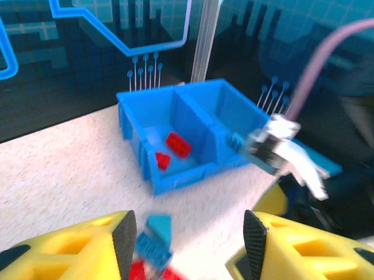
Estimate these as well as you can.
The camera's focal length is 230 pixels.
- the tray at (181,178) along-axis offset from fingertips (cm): 28.4
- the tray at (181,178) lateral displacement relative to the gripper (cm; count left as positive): 1.7
